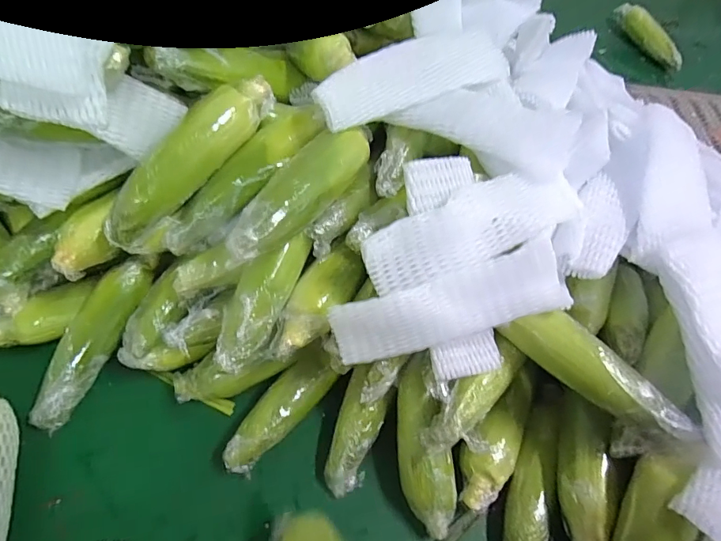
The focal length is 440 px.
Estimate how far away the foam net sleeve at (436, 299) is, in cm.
41.2
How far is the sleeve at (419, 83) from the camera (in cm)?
48.3
